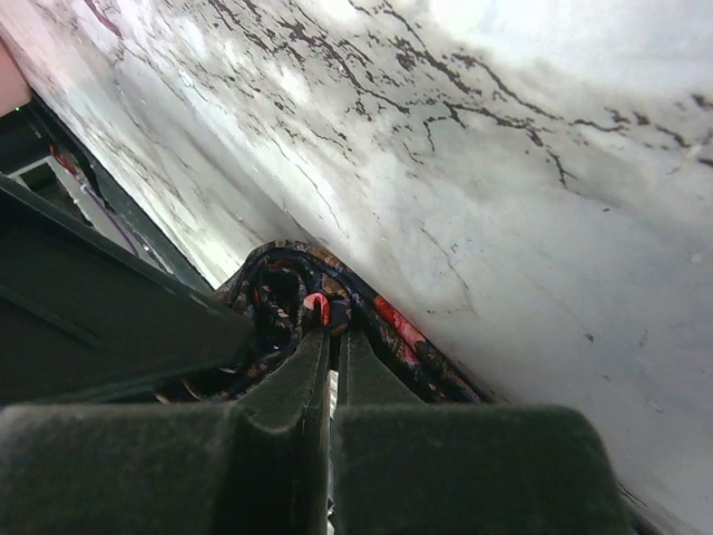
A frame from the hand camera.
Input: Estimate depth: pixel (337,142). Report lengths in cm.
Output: Somewhere near 9.6 cm.
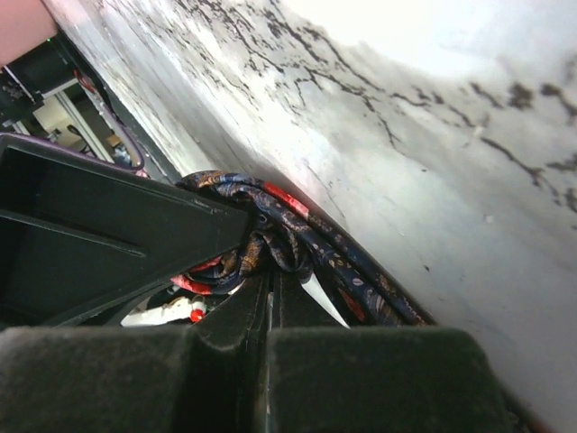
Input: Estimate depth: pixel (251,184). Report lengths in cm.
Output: Somewhere near 12.0 cm.
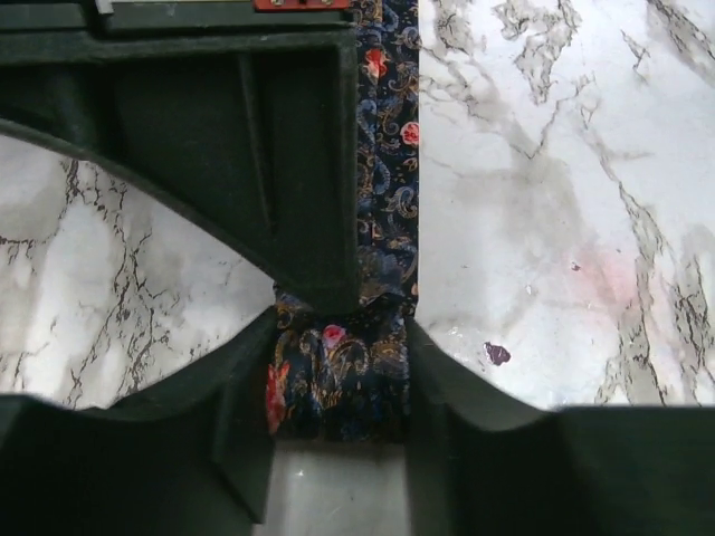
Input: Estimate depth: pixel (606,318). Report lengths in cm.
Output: Somewhere near 16.3 cm.
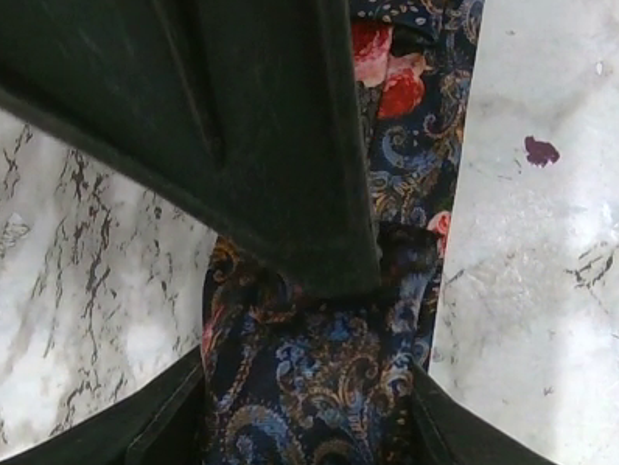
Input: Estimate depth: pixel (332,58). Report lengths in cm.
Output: Somewhere near 9.0 cm.
